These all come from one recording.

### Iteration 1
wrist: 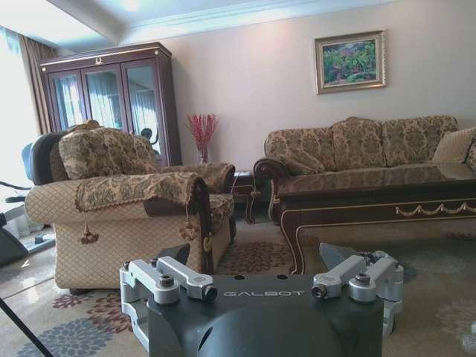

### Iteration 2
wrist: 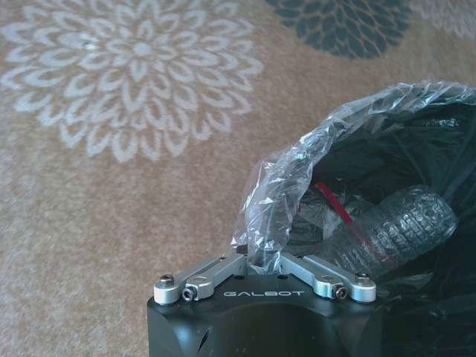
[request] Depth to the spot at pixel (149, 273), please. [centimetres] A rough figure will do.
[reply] 43 centimeters.
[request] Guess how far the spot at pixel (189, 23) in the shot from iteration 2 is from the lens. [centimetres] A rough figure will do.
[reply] 56 centimeters.
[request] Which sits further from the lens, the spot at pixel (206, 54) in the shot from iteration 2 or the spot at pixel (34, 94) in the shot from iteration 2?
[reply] The spot at pixel (206, 54) in the shot from iteration 2.
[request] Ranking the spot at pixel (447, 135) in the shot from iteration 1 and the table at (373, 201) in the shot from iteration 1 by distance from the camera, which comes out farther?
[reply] The spot at pixel (447, 135) in the shot from iteration 1.
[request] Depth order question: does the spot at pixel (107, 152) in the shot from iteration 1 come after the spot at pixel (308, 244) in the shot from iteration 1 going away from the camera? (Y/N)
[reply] N.
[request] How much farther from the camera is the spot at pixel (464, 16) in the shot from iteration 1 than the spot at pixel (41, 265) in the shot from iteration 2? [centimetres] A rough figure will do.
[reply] 276 centimeters.
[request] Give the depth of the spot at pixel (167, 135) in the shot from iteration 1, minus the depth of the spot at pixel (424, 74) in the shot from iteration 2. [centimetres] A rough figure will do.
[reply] 273 centimeters.
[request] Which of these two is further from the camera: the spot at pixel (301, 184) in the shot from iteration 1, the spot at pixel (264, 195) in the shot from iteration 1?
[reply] The spot at pixel (264, 195) in the shot from iteration 1.
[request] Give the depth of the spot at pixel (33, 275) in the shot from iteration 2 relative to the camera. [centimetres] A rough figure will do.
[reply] 40 centimeters.
